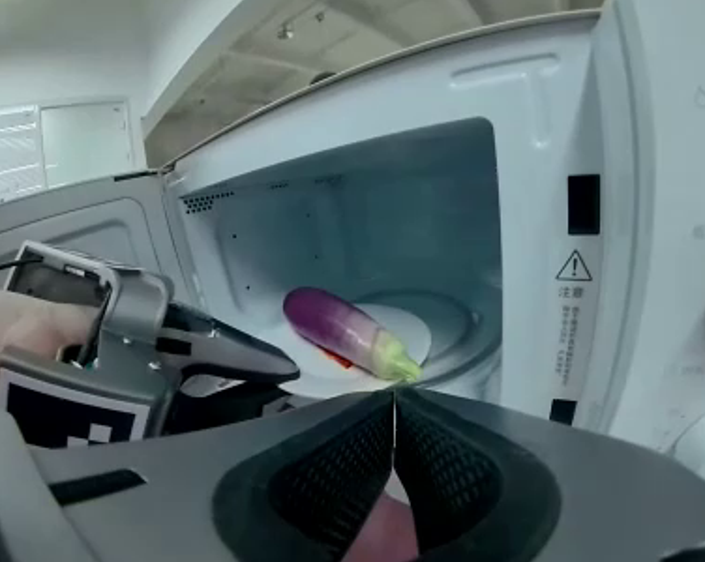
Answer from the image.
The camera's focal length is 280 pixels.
How far is pixel (357, 398) from me, looking through this camera (cm)? Number only.

10.0

Which is nearer to us in this shot, pixel (509, 201) or pixel (203, 178)?

pixel (509, 201)

I want to know how far pixel (319, 437) is from the camera. (in cm) Number only.

7.7

Can you tell how far pixel (554, 62) is from the camera (cm)? Number only.

6.1

Which lies at the greater depth: pixel (186, 81) or pixel (270, 265)?

pixel (186, 81)

How far is pixel (554, 62) located from pixel (319, 437) (cm)? Number only.

13.7

